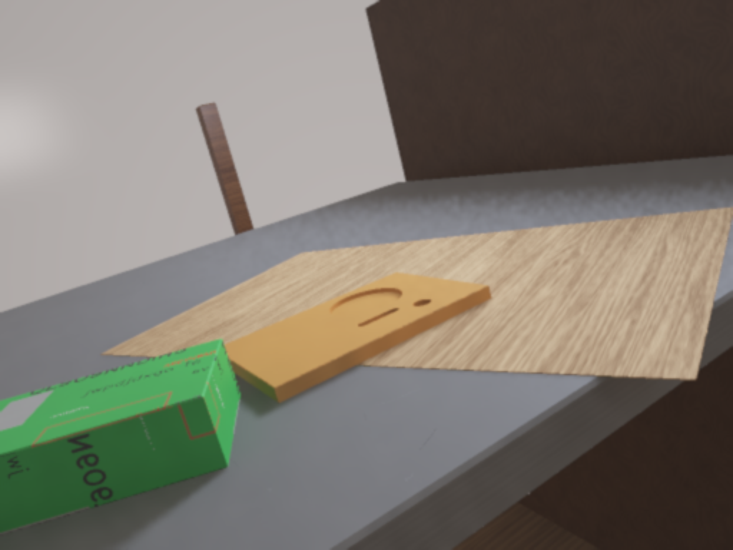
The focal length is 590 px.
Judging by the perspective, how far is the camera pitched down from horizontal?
14°.

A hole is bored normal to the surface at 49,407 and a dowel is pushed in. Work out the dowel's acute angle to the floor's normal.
0°.

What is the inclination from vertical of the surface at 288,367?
90°.

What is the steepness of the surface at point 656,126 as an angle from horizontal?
90°.

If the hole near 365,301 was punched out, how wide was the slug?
2.0 in.

